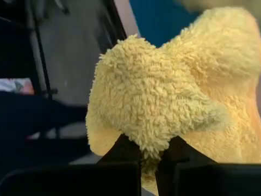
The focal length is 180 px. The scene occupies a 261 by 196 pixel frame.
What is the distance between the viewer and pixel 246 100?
11.0cm

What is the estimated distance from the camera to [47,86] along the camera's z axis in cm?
201.3

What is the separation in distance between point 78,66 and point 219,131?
69.26 inches

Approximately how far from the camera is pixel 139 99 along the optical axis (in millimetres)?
82

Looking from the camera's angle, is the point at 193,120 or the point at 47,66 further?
the point at 47,66

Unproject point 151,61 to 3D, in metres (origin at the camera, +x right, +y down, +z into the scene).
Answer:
(0.010, -0.017, 0.083)

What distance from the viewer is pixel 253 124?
4.51 inches

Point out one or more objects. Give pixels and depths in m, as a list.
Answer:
- yellow towel (151, 147): 0.077 m

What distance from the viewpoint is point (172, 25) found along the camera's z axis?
10.73 inches

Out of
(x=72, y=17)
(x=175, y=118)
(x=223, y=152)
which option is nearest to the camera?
(x=175, y=118)

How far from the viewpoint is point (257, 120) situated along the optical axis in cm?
11.6

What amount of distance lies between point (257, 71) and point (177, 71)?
0.06m

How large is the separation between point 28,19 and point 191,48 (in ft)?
9.02

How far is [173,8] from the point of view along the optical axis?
0.895 ft

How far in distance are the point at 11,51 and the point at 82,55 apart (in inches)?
34.90

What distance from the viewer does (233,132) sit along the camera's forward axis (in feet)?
0.35

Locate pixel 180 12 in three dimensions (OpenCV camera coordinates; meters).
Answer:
(0.076, -0.129, 0.266)

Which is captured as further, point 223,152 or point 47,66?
point 47,66
